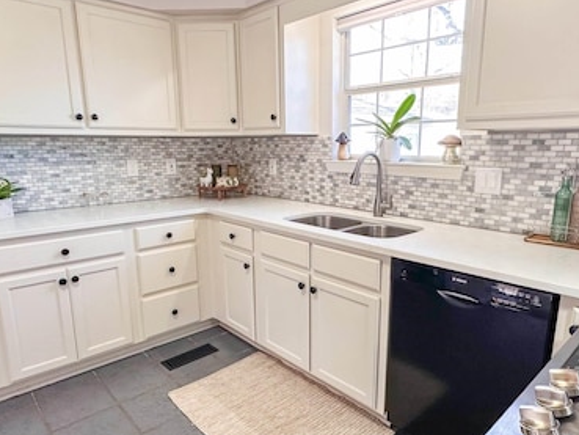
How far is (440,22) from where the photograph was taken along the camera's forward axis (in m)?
2.22

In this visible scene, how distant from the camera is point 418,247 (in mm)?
1683

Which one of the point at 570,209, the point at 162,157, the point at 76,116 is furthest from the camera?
the point at 162,157

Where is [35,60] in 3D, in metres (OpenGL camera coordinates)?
(-1.41, 0.87, -2.43)

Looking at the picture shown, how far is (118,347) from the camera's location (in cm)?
254

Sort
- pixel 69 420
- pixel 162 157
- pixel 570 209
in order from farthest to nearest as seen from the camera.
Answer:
pixel 162 157, pixel 69 420, pixel 570 209

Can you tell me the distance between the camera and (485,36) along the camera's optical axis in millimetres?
1626

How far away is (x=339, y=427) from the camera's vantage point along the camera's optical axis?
1.93 meters

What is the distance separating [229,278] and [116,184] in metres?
1.09

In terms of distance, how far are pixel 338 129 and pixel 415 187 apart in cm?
75

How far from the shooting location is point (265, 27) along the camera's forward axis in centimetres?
270

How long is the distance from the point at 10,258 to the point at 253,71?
5.85 ft

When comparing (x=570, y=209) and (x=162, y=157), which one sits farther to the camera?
(x=162, y=157)

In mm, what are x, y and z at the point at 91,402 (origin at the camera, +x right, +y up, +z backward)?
(-1023, -968, -2187)

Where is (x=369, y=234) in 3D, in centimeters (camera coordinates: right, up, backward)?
(45, -10, -230)

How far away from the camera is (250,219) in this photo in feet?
7.90

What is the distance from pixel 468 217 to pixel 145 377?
199 cm

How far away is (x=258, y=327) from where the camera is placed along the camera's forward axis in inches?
99.3

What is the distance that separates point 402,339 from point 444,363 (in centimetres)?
20

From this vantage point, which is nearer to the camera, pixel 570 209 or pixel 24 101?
pixel 570 209

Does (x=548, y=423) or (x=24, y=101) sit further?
(x=24, y=101)

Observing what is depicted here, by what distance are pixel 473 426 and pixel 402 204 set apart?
1.19m

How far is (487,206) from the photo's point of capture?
1.96m
